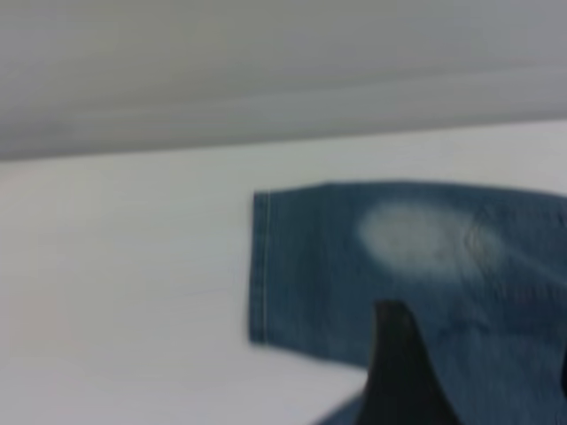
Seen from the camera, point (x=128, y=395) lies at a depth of 49 cm.
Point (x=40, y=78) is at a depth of 62 cm.
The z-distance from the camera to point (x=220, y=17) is 58 cm.
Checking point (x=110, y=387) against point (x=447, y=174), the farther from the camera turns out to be point (x=447, y=174).
